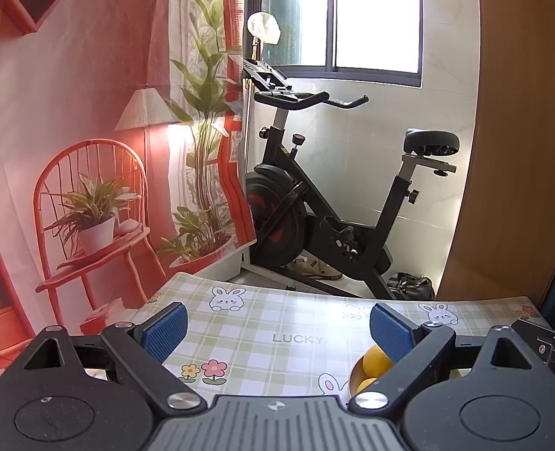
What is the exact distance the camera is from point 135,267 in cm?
99.1

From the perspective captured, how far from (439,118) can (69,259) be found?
1422 millimetres

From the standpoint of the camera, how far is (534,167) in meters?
0.54

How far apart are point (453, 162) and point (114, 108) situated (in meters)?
1.25

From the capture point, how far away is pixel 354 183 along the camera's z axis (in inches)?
58.10

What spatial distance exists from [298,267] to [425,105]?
965 millimetres

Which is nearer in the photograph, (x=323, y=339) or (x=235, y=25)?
(x=323, y=339)

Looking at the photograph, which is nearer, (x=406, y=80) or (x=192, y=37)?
(x=192, y=37)

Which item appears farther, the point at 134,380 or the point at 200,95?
the point at 200,95

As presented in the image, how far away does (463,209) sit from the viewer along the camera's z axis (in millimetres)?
688

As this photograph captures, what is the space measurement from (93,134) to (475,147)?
97.3 centimetres

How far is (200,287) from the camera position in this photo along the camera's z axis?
2.213ft

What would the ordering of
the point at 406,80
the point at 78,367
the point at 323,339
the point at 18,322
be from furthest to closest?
1. the point at 406,80
2. the point at 18,322
3. the point at 323,339
4. the point at 78,367

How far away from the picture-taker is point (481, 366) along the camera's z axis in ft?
0.21

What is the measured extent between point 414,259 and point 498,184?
0.83 metres

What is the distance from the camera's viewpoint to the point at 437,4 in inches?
38.47

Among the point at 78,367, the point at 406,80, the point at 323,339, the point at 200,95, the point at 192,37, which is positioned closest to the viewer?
the point at 78,367

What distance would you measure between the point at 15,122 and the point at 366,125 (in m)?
1.32

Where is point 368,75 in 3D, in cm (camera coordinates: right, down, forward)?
(42.4, -70.2, 133.2)

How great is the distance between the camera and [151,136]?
92.4 centimetres

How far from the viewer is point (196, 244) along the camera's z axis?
47.19 inches

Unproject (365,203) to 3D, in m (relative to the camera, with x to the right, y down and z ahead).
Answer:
(0.415, -0.107, 1.472)

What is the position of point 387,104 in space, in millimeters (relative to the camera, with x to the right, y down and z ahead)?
(476, -525, 1255)
